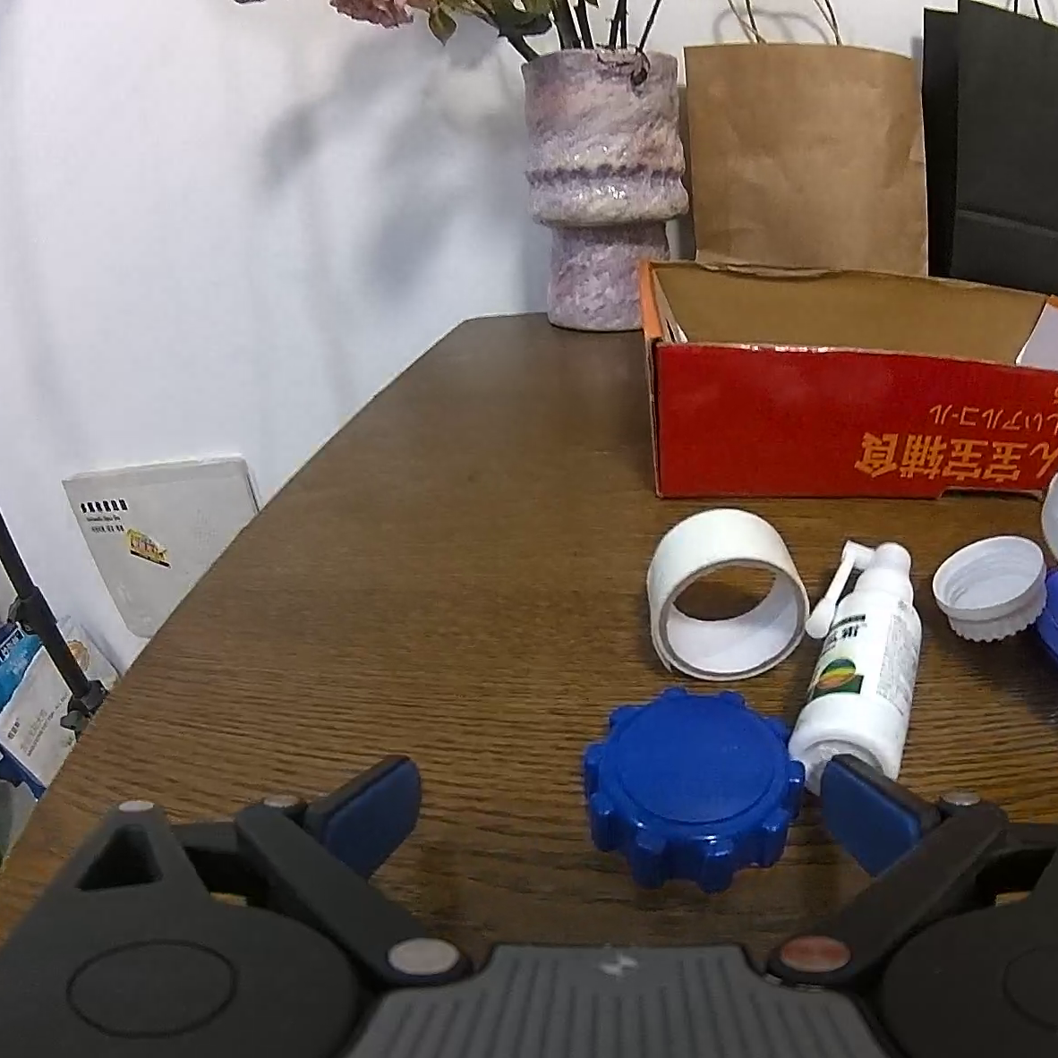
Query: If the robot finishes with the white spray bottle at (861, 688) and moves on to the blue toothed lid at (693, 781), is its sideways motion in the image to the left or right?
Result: Left
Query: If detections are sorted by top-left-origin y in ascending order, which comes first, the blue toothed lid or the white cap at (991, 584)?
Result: The white cap
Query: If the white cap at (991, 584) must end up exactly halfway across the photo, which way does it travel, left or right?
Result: Left
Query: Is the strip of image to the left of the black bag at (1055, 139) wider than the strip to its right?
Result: Yes
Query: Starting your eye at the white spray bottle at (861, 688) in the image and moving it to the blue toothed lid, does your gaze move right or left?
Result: Left
